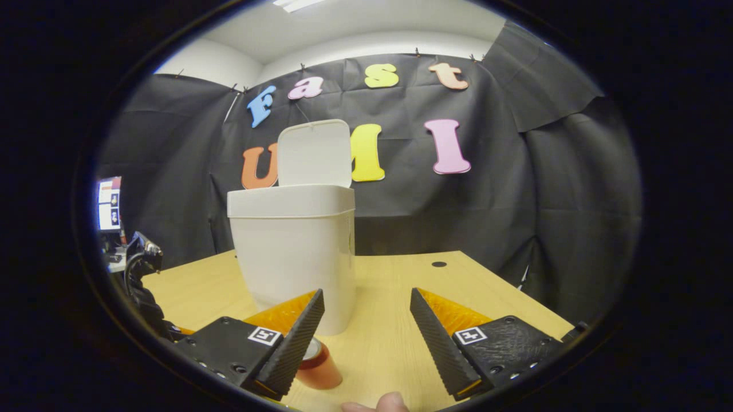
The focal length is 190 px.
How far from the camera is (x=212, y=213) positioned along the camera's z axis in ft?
2.765

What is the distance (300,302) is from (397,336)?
0.825 feet

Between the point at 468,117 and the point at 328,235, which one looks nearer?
the point at 328,235

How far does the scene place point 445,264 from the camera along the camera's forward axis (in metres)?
0.592

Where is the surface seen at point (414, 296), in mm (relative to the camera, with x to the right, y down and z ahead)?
(37, 79, 131)

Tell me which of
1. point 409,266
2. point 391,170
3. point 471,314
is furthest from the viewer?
point 391,170

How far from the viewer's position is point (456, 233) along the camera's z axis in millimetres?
720

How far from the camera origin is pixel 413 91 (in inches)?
28.88

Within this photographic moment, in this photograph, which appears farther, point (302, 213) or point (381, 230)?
point (381, 230)

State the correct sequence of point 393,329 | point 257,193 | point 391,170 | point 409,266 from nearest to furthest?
point 257,193
point 393,329
point 409,266
point 391,170

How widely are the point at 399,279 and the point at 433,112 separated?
0.824 meters

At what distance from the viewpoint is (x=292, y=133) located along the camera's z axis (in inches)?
15.61

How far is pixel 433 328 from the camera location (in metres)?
0.082

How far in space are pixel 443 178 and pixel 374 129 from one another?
403 mm

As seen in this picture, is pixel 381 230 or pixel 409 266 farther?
pixel 381 230

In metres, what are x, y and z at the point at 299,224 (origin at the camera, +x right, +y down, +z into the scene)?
(-0.092, 0.019, 0.229)

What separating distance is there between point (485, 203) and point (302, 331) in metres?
0.815

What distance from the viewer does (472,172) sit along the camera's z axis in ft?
2.211

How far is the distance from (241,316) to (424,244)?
2.372ft

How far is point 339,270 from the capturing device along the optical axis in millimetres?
269

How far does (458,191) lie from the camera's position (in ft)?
2.282

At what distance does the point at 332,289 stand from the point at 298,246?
0.302ft

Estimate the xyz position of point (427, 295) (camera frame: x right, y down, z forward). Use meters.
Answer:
(0.045, 0.074, 0.123)
